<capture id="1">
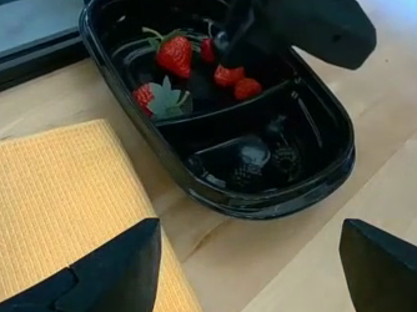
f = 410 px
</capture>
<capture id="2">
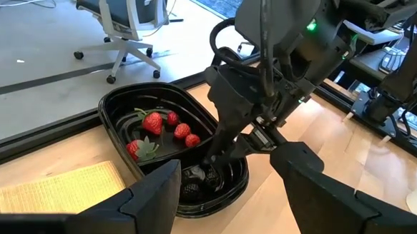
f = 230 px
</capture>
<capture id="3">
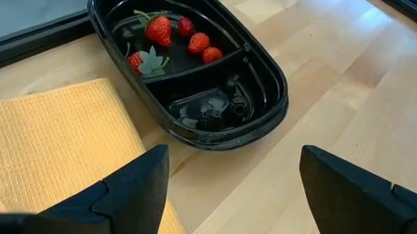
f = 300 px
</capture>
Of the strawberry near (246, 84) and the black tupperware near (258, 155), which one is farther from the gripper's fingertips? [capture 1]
the strawberry
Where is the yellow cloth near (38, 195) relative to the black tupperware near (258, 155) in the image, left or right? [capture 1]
left
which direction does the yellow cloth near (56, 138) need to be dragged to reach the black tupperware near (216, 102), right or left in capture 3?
right
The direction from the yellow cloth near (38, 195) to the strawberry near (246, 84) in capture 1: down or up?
up
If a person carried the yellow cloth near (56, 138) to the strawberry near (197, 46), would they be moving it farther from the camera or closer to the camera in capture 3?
farther
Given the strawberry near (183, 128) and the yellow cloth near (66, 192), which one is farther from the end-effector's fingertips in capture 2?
the strawberry
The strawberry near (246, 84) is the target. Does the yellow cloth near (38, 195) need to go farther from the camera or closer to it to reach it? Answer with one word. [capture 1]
farther
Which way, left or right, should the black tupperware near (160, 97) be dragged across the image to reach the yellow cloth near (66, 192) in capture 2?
left
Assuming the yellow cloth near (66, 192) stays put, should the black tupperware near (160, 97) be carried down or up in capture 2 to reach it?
down
